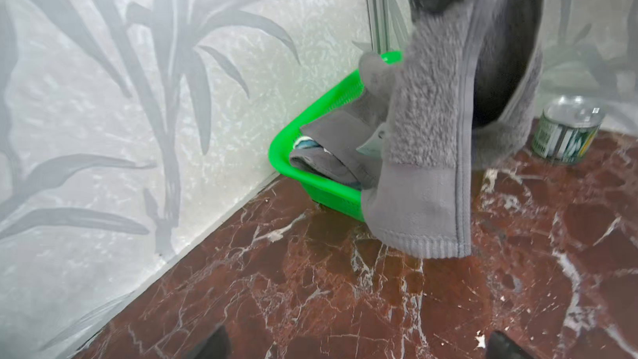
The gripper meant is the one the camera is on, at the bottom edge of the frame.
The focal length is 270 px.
| the tin can distance along gripper axis | 313 mm |
| lateral move to align with the tin can | right by 308 mm |
| fingertips to the grey towel near (482, 34) | 156 mm |
